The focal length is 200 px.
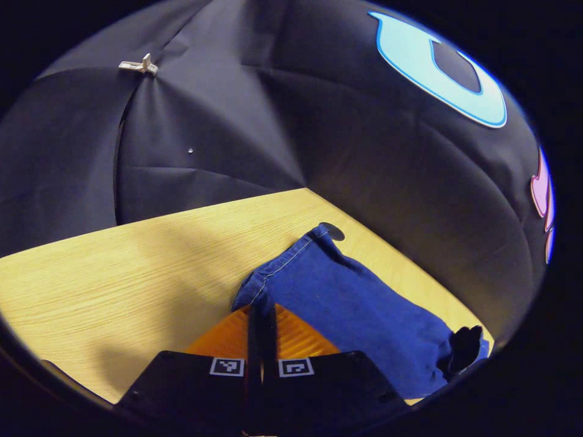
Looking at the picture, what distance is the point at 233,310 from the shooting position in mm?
132

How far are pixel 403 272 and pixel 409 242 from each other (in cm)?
9.5

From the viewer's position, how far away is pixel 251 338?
86 millimetres

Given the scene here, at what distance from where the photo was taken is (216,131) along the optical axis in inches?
14.08

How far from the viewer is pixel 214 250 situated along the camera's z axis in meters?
0.185

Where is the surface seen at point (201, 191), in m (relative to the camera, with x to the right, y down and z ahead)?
(-0.203, -0.072, 0.406)

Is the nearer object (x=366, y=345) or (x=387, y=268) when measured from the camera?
(x=366, y=345)

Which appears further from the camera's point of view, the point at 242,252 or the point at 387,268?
the point at 387,268

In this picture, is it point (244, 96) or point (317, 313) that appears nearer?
point (317, 313)

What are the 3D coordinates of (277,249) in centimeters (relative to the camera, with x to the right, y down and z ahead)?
(-1.6, 4.1, 22.7)

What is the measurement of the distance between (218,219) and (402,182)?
32.4 cm

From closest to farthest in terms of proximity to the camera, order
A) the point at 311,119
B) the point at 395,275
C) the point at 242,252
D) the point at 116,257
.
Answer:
the point at 116,257
the point at 242,252
the point at 395,275
the point at 311,119

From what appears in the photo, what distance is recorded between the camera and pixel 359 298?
0.610ft

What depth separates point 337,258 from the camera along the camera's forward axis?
9.06 inches

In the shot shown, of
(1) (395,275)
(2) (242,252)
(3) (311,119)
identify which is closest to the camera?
(2) (242,252)

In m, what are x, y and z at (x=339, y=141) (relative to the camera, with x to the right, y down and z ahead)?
(0.099, -0.173, 0.351)

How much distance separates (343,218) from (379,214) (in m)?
0.078

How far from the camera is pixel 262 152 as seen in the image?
1.329 ft

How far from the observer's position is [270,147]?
1.327ft

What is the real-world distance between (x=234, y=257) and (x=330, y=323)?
12.1cm

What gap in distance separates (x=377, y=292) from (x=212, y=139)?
43.2cm

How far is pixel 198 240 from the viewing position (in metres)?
0.187

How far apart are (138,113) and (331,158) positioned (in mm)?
439
